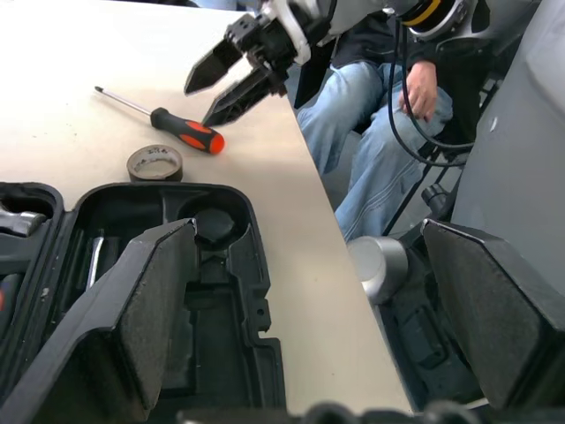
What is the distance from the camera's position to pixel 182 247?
0.308 feet

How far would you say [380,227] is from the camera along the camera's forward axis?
3.271ft

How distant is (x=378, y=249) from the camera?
43.3 centimetres

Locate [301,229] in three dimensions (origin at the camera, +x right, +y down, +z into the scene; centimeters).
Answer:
(1.7, 1.3, 31.8)

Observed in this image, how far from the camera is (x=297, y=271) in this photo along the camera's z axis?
0.29 metres

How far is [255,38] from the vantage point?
31.1cm

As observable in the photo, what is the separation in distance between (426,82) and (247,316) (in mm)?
786

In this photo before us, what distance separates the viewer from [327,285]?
28.2cm

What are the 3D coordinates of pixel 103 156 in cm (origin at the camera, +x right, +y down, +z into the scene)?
(-17.5, -5.7, 34.0)

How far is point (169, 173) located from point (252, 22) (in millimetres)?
155

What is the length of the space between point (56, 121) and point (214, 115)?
0.559ft

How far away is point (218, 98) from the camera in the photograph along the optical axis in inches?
13.66

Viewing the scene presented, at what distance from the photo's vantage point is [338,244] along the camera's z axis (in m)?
0.31

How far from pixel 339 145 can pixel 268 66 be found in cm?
68.4

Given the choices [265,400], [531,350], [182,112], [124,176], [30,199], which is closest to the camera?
[531,350]

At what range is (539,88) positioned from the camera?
0.657 ft

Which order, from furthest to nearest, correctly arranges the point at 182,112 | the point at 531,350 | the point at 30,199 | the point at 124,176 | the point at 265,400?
the point at 182,112, the point at 124,176, the point at 30,199, the point at 265,400, the point at 531,350

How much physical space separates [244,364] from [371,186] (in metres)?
0.80

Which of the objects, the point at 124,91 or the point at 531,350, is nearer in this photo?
the point at 531,350

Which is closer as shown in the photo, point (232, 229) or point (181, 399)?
point (181, 399)

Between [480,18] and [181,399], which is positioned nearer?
[181,399]

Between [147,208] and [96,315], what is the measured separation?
24.3 centimetres

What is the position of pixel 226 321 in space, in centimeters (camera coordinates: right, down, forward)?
(-3.8, 7.3, 23.8)
